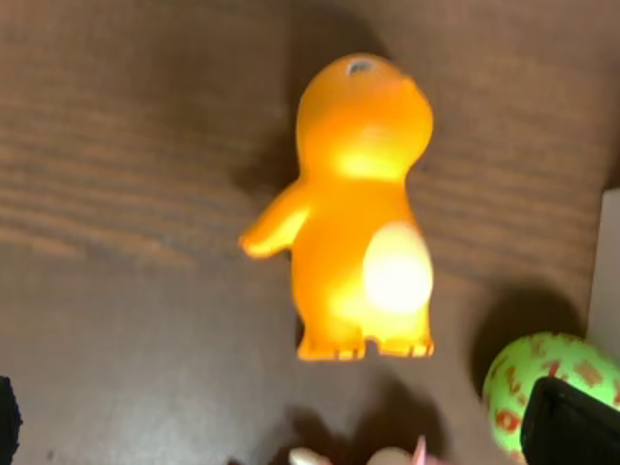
1. Seen from the camera, to align the gripper with the green ball, should I move the green ball left or right?
left
2. Pushing the green ball from its right side in the image, would it travel toward the middle or the edge of the photo?
the middle
